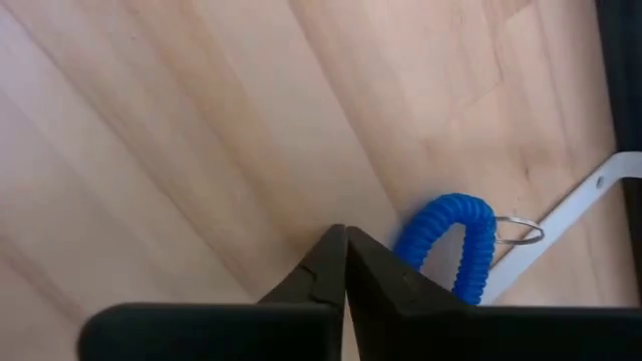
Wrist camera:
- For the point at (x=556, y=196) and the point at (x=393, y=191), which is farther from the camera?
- That's the point at (x=556, y=196).
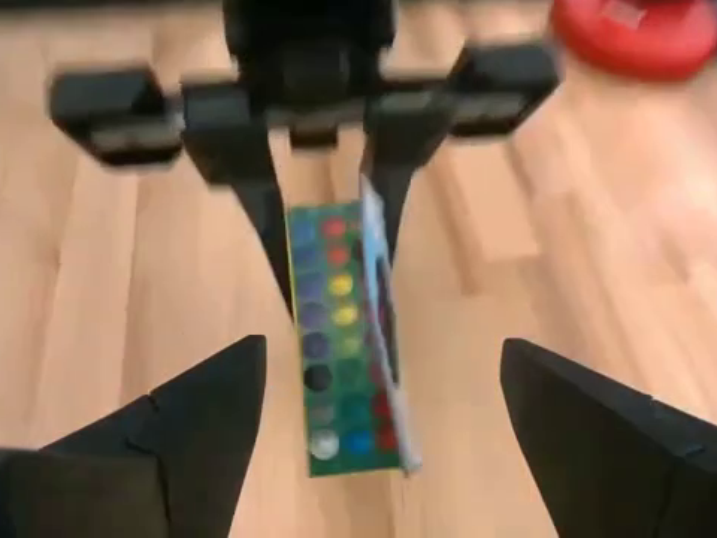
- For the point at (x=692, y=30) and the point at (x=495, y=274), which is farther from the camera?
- That's the point at (x=692, y=30).
